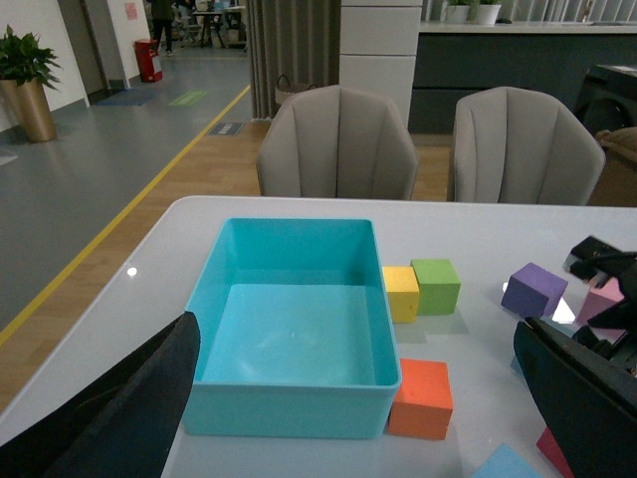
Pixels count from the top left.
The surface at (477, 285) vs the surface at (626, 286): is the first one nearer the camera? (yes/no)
No.

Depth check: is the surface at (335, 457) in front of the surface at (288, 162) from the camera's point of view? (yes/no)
Yes.

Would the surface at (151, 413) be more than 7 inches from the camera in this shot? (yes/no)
No.

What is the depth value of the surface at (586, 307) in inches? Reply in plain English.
Along the camera's viewing axis, the surface at (586, 307) is 22.0 inches out.

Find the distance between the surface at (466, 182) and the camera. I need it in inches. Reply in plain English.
The surface at (466, 182) has a depth from the camera of 40.4 inches.

